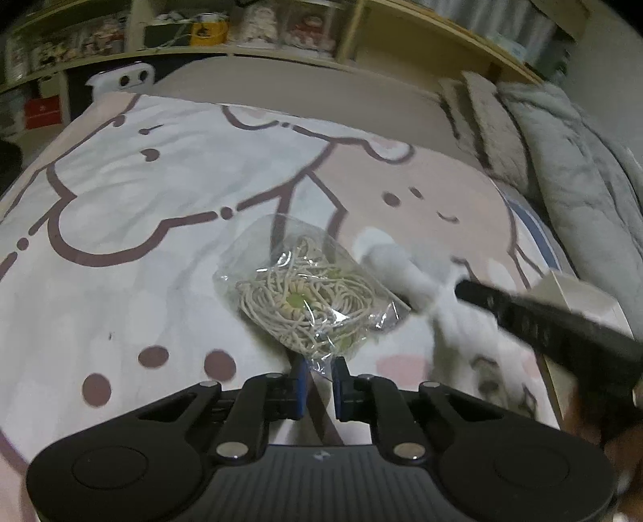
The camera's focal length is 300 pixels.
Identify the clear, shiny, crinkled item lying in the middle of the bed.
It is a transparent plastic bag holding a bundle of pale cord.
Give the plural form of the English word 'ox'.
The plural of 'ox' is 'oxen'.
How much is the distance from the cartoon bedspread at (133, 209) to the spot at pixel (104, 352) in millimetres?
roughly 137 mm
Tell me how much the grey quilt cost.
Can't tell the price from a photo.
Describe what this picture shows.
A black gripper points at a clear plastic bag of pale cord lying on a bed with a cartoon-patterned cover, with a grey quilt and shelves behind it.
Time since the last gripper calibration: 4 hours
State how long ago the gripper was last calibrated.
The gripper was last calibrated 4 hours ago.
